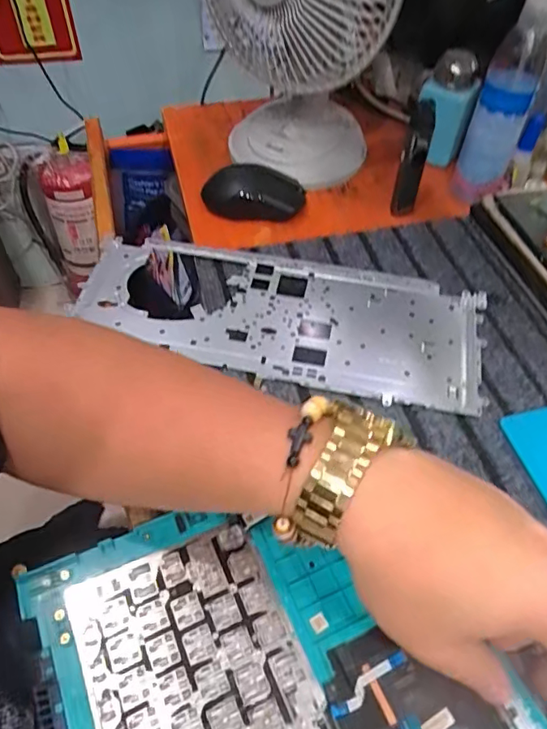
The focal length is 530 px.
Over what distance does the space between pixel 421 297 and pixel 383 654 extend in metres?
0.28

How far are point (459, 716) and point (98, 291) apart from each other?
0.41m

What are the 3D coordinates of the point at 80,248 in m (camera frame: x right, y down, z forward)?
(-0.524, -0.316, 1.434)

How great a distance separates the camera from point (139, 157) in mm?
704

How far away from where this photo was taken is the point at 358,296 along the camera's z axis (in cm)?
45.8

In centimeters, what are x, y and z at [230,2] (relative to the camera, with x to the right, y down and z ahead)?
(-4.5, -38.2, 55.6)

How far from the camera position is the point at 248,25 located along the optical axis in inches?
23.03

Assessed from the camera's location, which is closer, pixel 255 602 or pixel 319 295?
pixel 255 602

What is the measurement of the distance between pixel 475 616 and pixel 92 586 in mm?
210

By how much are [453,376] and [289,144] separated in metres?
0.34

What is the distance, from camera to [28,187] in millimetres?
1442

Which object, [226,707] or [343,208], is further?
[343,208]

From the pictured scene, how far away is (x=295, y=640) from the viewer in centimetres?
29.2

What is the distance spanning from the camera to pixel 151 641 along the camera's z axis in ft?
0.95

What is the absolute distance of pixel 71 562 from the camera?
317mm

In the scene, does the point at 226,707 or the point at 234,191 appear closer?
the point at 226,707

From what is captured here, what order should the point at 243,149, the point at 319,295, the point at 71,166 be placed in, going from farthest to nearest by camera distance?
the point at 71,166 → the point at 243,149 → the point at 319,295

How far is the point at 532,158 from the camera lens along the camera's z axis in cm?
56.8

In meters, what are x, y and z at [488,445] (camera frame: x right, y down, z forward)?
(0.152, 0.057, 0.375)

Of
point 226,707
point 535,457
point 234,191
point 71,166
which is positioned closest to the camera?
point 226,707

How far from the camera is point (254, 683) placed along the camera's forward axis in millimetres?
278

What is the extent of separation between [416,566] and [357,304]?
270mm

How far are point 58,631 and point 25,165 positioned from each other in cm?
141.6
